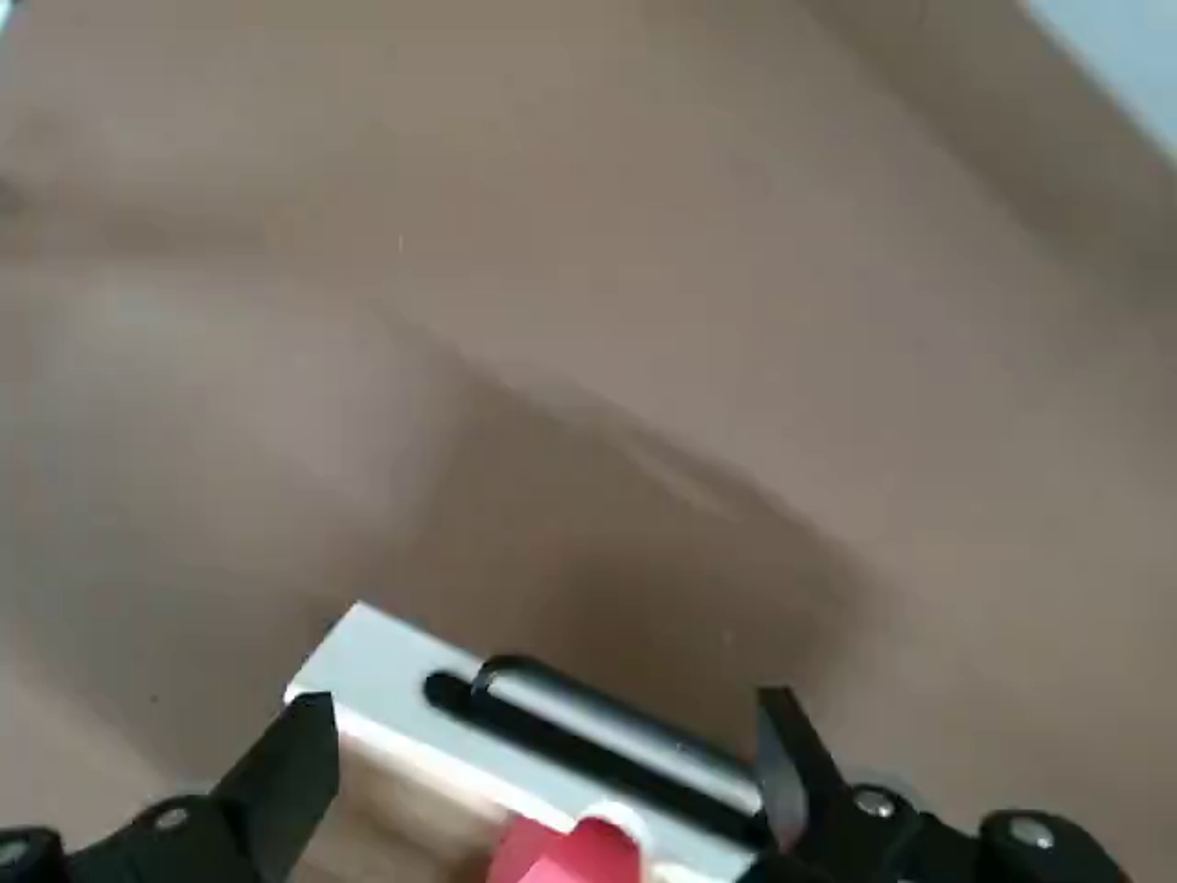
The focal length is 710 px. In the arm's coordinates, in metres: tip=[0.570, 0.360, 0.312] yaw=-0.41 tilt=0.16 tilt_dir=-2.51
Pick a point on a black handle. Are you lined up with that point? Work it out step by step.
Black handle: at (591, 722)
Where the gripper would land: (617, 409)
Offset right in the image ≈ -0.006 m
Offset up in the image ≈ -0.125 m
Image right, in the arm's axes = (cos(yaw), sin(yaw)) = (cos(-0.41), sin(-0.41)) = (0.917, -0.399)
Image up, in the arm's axes = (-sin(yaw), cos(yaw)) = (0.399, 0.917)
Move = offset right × image right + offset up × image up = -0.006 × (0.917, -0.399) + (-0.125) × (0.399, 0.917) = (-0.055, -0.112) m
Goal = tip + move = (0.570, 0.360) + (-0.055, -0.112) = (0.515, 0.248) m
Length of the move = √((-0.055)² + (-0.112)²) = 0.125 m
Lined up (within 0.02 m)? 0.125 ≥ 0.02, so no
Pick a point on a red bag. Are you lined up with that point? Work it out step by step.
Red bag: at (571, 858)
Where the gripper would land: (617, 409)
Offset right in the image ≈ -0.011 m
Offset up in the image ≈ -0.170 m
Image right, in the arm's axes = (cos(yaw), sin(yaw)) = (cos(-0.41), sin(-0.41)) = (0.917, -0.399)
Image up, in the arm's axes = (-sin(yaw), cos(yaw)) = (0.399, 0.917)
Move = offset right × image right + offset up × image up = -0.011 × (0.917, -0.399) + (-0.170) × (0.399, 0.917) = (-0.078, -0.152) m
Goal = tip + move = (0.570, 0.360) + (-0.078, -0.152) = (0.492, 0.208) m
Length of the move = √((-0.078)² + (-0.152)²) = 0.171 m
Lined up (within 0.02 m)? 0.171 ≥ 0.02, so no
